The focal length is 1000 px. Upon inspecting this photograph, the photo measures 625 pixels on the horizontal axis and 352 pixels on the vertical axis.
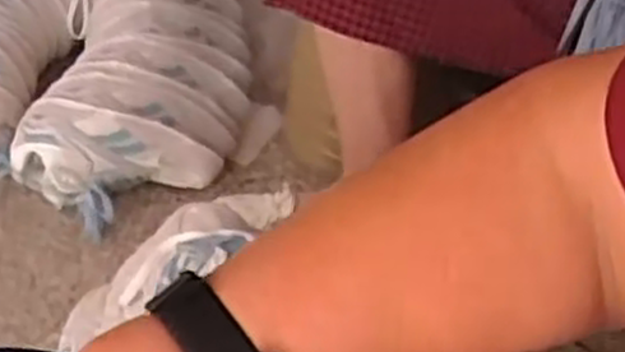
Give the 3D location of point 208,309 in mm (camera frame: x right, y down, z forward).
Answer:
(-36, 46, 345)

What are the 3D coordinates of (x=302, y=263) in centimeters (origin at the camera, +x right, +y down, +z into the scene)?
(-0.3, 3.0, 34.7)

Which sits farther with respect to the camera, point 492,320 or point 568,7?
point 568,7

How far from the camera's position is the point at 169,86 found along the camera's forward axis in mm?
1119

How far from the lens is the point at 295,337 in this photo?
34.2 centimetres

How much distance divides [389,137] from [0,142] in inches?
16.77

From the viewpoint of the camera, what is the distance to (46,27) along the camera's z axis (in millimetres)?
1234

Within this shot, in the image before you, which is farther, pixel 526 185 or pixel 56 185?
pixel 56 185

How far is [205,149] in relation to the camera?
1116mm

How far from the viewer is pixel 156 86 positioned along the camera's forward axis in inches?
43.49

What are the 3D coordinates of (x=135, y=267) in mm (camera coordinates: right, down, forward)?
(-152, 78, 858)

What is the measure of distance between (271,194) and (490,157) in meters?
0.790

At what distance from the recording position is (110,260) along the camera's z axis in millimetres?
1071

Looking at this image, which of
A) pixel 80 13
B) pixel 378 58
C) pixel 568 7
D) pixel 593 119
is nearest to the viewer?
pixel 593 119

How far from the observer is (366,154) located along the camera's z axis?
43.01 inches

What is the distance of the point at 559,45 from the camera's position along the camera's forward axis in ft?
2.877

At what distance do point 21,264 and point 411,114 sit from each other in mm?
445

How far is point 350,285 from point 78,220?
819 millimetres

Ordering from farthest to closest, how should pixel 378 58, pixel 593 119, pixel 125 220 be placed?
pixel 125 220 → pixel 378 58 → pixel 593 119

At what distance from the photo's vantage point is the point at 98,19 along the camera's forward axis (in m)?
1.208

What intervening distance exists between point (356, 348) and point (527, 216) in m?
0.073

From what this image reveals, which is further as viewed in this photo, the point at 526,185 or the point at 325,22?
the point at 325,22
